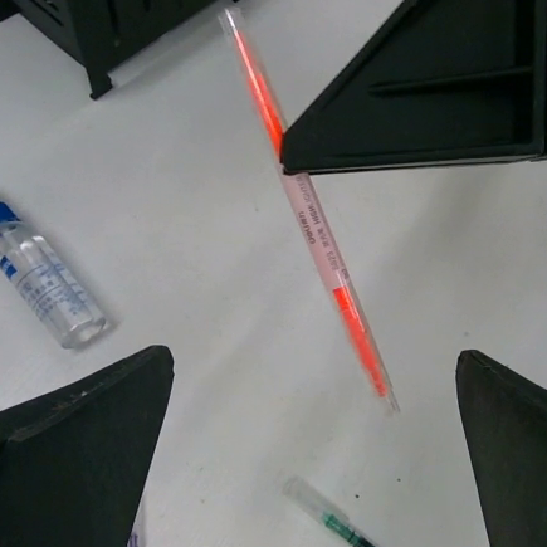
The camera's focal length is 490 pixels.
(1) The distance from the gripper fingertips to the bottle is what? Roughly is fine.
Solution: roughly 232 millimeters
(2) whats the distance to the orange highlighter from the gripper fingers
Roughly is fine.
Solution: About 58 millimeters straight-line.
